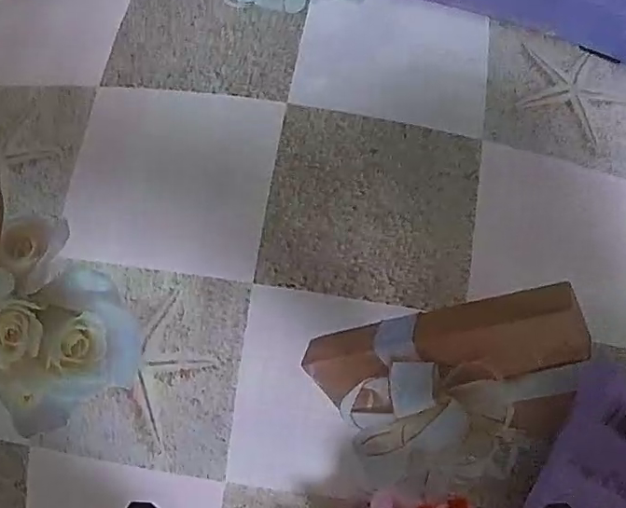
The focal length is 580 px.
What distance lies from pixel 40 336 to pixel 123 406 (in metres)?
0.037

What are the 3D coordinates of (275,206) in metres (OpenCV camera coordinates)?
(-0.012, -0.015, 0.182)

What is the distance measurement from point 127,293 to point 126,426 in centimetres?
4.2

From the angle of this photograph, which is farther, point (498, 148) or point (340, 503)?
point (498, 148)

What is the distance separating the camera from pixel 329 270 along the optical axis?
0.178 metres

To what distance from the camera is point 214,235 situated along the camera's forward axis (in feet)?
0.587

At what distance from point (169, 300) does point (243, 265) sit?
1.01 inches

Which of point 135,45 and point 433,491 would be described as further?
point 135,45

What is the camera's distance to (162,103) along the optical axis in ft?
0.616

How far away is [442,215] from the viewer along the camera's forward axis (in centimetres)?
18.4

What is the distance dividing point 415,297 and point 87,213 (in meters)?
0.110

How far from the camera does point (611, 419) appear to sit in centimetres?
16.3

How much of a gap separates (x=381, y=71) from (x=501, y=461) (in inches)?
5.45

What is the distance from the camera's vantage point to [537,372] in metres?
0.175

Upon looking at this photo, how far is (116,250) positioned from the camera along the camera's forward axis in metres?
0.177

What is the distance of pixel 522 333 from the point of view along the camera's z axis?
0.581 feet

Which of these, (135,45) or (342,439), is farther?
(135,45)

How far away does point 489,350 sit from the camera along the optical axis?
17.6 cm

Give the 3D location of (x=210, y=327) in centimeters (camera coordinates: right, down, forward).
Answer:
(-3.2, 2.2, 17.3)

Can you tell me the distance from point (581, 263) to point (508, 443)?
0.220 feet

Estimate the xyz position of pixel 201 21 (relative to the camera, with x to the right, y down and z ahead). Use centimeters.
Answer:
(-4.0, -8.6, 19.5)
